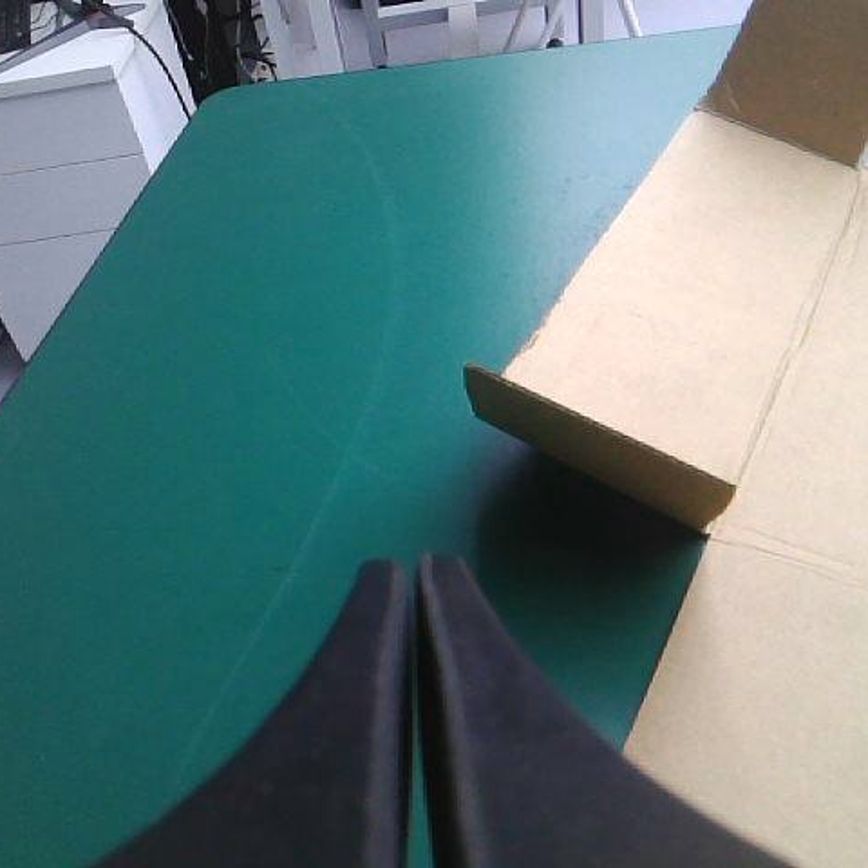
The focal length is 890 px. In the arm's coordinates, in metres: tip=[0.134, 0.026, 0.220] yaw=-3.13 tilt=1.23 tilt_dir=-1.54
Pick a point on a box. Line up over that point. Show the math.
Box: pixel (841, 416)
Where the gripper would land: below the image
Gap right in the image ~ 0.166 m
Gap up in the image ~ 0.192 m
Image right, in the arm's axes = (cos(yaw), sin(yaw)) = (cos(-3.13), sin(-3.13)) = (-1.000, -0.012)
Image up, in the arm's axes = (-sin(yaw), cos(yaw)) = (0.012, -1.000)
Move = gap right * image right + gap up * image up = 0.166 * (-1.000, -0.012) + 0.192 * (0.012, -1.000) = (-0.164, -0.194) m
Goal = tip + move = (0.134, 0.026) + (-0.164, -0.194) = (-0.030, -0.168) m
Length of the move = sqrt((-0.164)**2 + (-0.194)**2) = 0.254 m
Lined up already (within 0.02 m)? 0.254 >= 0.02, so no
